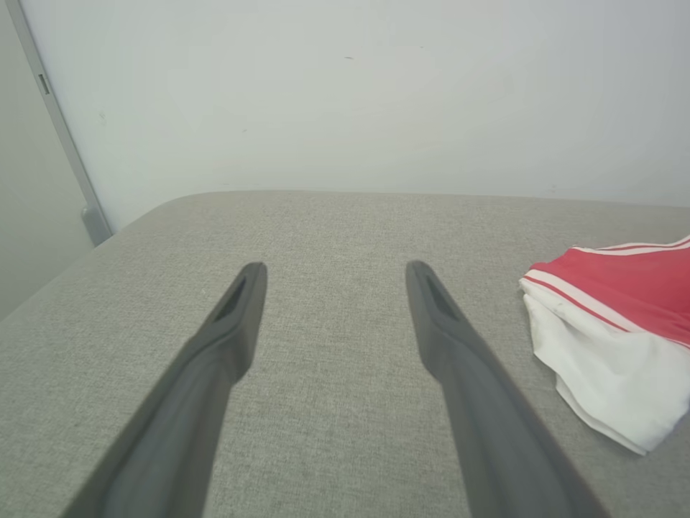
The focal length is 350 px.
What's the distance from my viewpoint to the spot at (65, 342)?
27.5 centimeters.
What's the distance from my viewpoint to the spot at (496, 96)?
56.3 centimeters.
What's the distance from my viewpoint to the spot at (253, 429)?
20.7 centimeters.
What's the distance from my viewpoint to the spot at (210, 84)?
62.8 centimeters.
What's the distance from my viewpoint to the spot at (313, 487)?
18.2 centimeters.
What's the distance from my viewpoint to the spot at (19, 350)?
27.3 centimeters.
